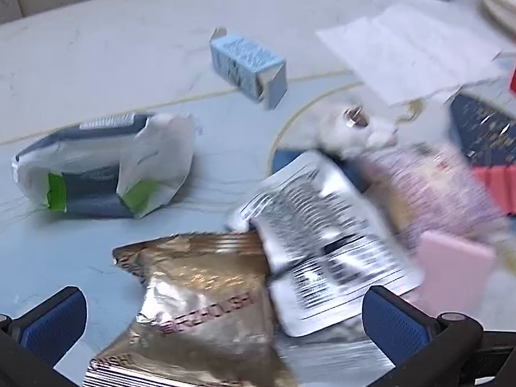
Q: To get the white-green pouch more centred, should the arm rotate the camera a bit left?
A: yes
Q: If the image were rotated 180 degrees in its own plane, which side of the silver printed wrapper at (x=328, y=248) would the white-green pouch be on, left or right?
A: right
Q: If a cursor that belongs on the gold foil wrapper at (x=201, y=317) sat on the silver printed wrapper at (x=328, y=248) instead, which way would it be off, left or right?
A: right
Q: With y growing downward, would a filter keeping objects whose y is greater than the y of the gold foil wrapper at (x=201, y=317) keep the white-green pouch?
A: no
